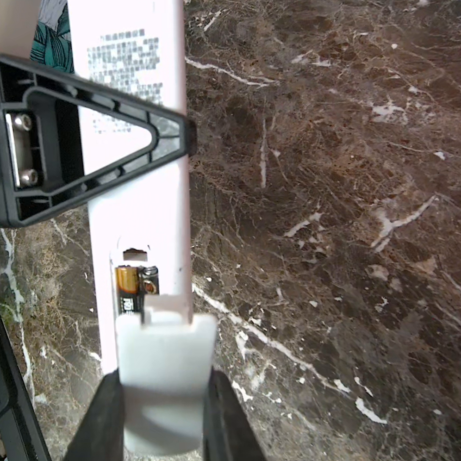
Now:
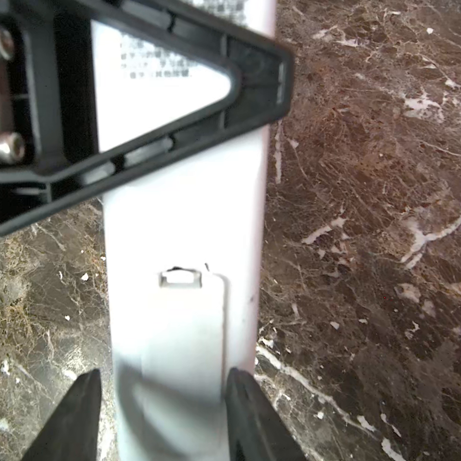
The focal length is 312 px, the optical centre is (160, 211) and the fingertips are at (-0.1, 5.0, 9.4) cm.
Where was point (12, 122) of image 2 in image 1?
[31, 162]
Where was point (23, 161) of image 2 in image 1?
[36, 184]
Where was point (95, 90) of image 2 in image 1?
[81, 142]
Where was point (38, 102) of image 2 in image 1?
[45, 152]
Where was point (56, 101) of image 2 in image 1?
[57, 149]
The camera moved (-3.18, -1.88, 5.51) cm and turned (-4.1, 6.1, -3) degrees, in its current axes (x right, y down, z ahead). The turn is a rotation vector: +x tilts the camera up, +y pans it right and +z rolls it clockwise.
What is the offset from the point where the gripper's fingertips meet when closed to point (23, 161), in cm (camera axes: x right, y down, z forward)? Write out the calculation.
Same point in image 1: (36, 184)
Lens distortion: small, but non-square pixels can throw off triangulation
Depth by eye: about 7.7 cm
Right of the camera = (x - centre x) * depth / focal length = (23 - 160) * 7.7 / 312 = -3.4 cm
Down from the camera = (y - centre y) * depth / focal length = (161 - 211) * 7.7 / 312 = -1.2 cm
From the fingertips = (right, down, depth) - fingertips = (-3.4, -1.2, 7.7) - (-0.1, 5.0, 9.4) = (-3.3, -6.2, -1.7) cm
Between the fingers? no
